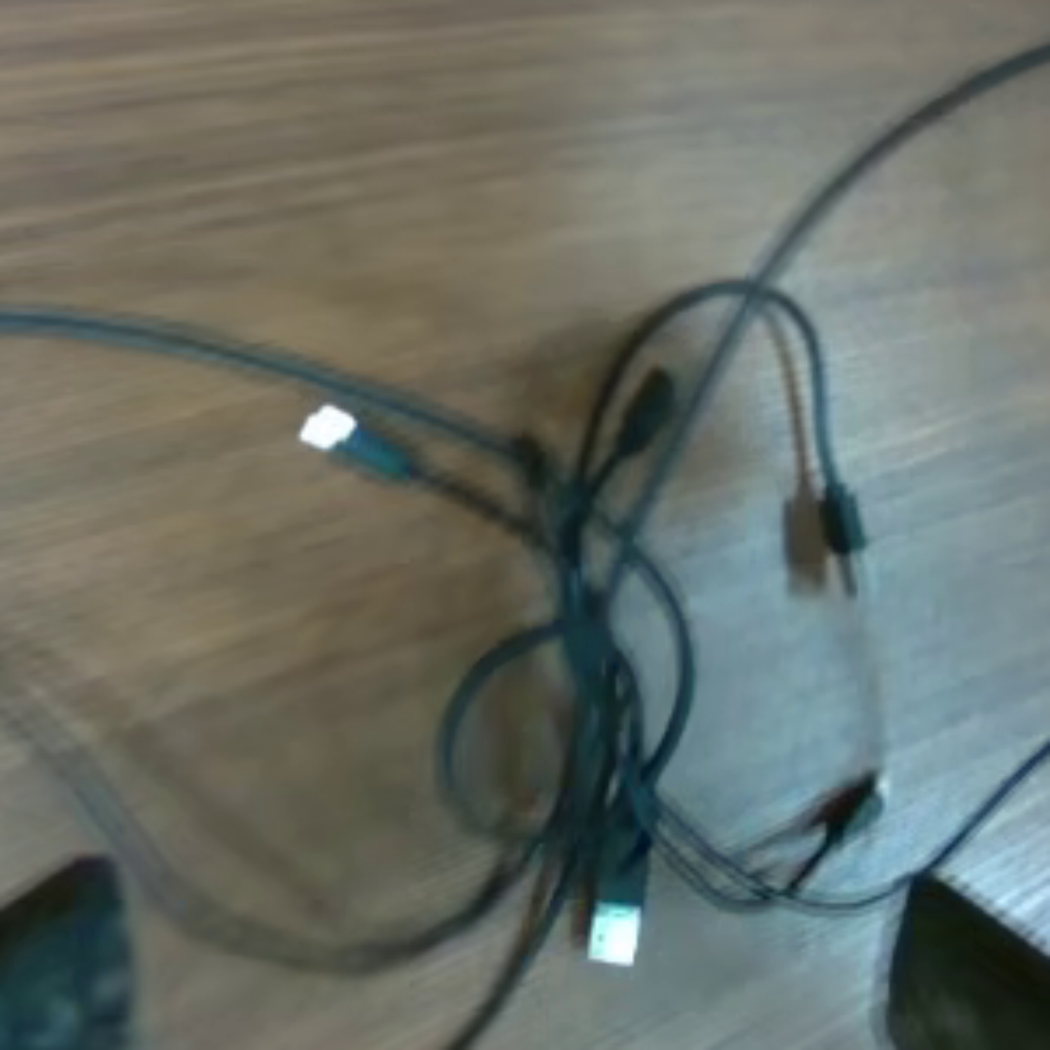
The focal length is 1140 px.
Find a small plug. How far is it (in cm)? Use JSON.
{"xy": [330, 432], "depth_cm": 26.5}
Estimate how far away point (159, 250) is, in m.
0.249
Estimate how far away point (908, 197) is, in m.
0.347
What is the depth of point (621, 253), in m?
0.302
